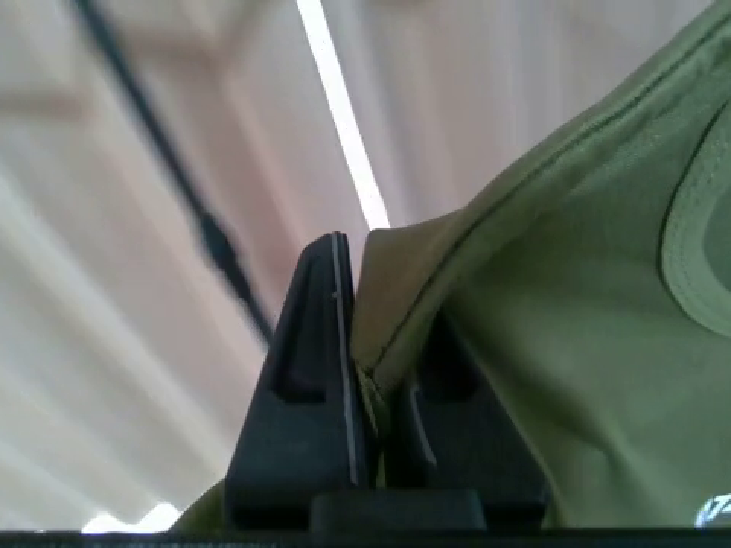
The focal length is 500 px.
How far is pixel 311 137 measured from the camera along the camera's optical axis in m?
0.58

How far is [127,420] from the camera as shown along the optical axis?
33.58 inches

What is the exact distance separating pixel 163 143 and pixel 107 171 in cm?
25.4

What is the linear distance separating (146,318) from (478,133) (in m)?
0.52

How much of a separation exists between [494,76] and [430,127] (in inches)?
3.43

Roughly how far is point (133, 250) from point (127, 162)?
0.12 meters

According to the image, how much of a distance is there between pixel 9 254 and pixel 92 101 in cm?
24.3

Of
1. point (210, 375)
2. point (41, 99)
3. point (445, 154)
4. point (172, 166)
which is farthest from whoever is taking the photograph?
point (210, 375)

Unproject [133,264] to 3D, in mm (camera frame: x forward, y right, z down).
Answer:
(656, -318, -14)

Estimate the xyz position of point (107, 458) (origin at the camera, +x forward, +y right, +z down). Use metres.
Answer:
(0.902, -0.489, 0.350)

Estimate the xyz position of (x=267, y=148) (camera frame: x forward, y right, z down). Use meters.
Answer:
(0.616, -0.124, -0.157)

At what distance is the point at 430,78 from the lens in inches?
22.85

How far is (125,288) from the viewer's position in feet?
2.17

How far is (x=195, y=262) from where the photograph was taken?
0.71 m

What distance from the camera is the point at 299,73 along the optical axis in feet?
1.73

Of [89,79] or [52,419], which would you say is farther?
[52,419]

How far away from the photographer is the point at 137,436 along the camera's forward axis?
88.6 cm

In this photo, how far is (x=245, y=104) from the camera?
1.894 feet

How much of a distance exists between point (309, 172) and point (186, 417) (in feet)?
1.74

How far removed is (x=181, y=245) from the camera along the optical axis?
2.249 ft

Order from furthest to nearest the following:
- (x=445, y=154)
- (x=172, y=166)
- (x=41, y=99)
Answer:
(x=445, y=154), (x=41, y=99), (x=172, y=166)

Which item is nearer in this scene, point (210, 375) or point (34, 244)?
point (34, 244)

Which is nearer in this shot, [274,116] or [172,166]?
[172,166]
